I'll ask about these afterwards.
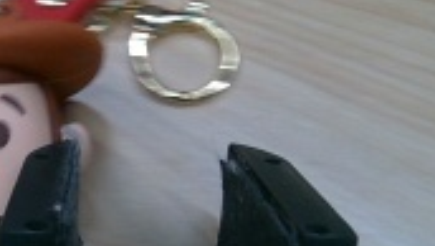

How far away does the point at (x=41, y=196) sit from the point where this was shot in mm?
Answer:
The camera is 72 millimetres from the point at (x=41, y=196).
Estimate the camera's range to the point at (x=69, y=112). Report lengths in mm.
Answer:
Approximately 123 millimetres.
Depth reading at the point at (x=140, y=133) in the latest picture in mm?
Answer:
Roughly 123 millimetres from the viewpoint.
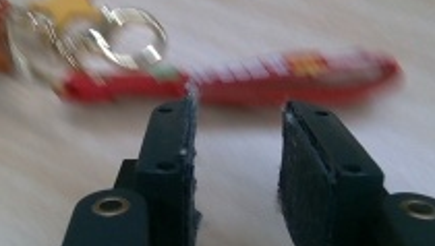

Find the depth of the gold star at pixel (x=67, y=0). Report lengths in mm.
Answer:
About 174 millimetres from the camera.
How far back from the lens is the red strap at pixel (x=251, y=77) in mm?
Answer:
Close to 153 millimetres.
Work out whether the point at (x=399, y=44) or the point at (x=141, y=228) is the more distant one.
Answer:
The point at (x=399, y=44) is further.
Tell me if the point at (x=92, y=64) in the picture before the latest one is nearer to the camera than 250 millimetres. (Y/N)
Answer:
Y
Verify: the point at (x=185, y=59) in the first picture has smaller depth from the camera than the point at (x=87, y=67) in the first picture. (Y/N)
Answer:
N
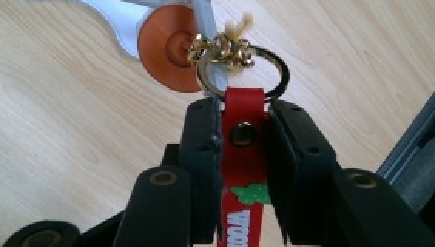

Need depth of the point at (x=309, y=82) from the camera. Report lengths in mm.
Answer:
It's roughly 388 millimetres from the lens.
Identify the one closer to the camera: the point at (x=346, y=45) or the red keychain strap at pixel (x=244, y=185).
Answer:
Pretty sure it's the red keychain strap at pixel (x=244, y=185).
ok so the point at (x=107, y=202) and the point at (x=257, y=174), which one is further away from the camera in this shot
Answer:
The point at (x=107, y=202).
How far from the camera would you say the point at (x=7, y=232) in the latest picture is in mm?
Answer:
307 millimetres from the camera.
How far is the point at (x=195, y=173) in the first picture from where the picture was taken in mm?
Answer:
Estimated at 120 millimetres.
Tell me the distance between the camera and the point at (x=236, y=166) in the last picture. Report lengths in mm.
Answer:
About 108 millimetres.
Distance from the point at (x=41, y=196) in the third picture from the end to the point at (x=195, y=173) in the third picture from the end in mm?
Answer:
Close to 51 millimetres.
